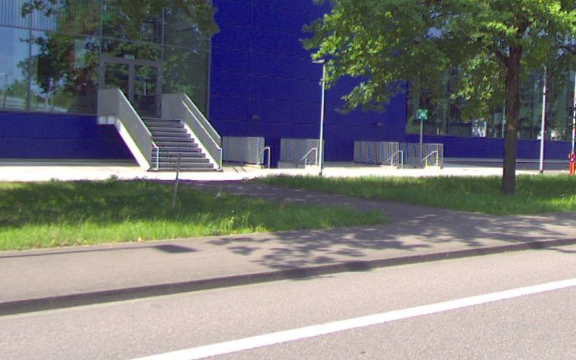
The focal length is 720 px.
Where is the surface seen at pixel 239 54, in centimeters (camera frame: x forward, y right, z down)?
(3212, -213, -539)

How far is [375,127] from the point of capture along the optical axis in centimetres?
3743

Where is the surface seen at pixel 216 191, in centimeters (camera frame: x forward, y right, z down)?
(1779, -174, 27)

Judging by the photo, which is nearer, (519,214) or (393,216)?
(393,216)

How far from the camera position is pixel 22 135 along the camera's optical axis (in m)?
26.7

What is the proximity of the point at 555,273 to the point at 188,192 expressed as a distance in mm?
11158

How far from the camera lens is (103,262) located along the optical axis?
853cm

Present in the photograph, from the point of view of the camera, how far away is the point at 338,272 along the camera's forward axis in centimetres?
902

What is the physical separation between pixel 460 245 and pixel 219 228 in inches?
144

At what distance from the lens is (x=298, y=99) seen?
113 ft

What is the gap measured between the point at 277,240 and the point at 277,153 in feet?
76.0

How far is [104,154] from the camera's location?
2861 cm

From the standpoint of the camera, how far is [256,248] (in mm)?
9948

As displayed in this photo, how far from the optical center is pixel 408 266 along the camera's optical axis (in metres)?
9.46

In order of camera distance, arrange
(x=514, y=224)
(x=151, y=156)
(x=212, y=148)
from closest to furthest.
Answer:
(x=514, y=224) → (x=151, y=156) → (x=212, y=148)

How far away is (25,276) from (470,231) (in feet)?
24.8

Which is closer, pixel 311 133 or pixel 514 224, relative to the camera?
pixel 514 224

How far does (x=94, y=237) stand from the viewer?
1008cm

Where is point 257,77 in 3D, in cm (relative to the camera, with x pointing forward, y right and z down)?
(3275, -137, -448)

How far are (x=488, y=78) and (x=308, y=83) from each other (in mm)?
10430

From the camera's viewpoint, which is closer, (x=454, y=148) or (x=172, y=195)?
(x=172, y=195)

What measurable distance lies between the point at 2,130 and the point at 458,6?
55.6 feet

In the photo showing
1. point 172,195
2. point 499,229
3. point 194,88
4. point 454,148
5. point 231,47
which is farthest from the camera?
point 454,148
